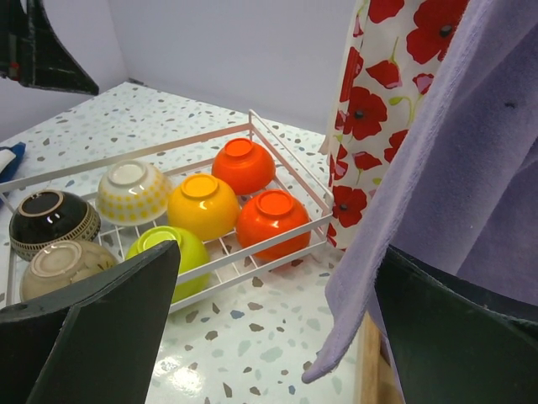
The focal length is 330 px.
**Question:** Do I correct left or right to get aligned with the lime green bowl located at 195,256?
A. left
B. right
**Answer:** A. left

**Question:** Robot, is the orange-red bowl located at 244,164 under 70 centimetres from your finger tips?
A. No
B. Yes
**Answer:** B. Yes

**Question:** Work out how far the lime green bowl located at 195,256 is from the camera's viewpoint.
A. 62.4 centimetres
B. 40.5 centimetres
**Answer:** B. 40.5 centimetres

